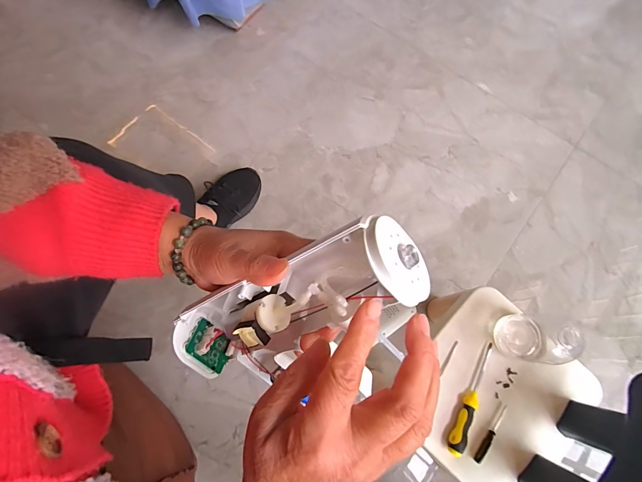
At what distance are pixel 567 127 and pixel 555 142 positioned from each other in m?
0.060

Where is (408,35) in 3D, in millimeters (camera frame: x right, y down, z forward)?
(250, -585, 1000)

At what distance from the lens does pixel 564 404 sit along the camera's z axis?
507 millimetres

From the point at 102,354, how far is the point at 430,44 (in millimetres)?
1062

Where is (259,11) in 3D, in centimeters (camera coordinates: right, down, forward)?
(-17.3, -64.4, 98.4)

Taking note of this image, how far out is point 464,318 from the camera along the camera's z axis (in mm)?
538

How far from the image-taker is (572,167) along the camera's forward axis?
868mm

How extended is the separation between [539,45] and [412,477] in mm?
1138

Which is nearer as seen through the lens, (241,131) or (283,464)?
(283,464)

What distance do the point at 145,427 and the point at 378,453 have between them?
498mm

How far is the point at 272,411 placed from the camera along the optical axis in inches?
8.00

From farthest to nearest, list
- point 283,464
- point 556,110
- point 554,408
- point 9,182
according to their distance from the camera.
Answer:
point 556,110, point 554,408, point 9,182, point 283,464

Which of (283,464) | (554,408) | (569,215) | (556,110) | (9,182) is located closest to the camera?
(283,464)

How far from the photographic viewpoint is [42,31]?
0.972 meters

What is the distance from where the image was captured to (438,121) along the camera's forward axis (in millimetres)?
902

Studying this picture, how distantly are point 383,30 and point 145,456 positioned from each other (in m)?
1.130

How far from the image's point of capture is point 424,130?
896 millimetres

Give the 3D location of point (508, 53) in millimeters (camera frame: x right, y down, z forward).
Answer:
(525, -525, 980)

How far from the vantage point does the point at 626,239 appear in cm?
81.6

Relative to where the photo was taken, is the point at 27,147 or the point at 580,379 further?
the point at 580,379

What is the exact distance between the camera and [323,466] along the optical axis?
0.594ft

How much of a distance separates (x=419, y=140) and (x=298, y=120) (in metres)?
0.310

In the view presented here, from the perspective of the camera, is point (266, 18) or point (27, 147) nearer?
point (27, 147)
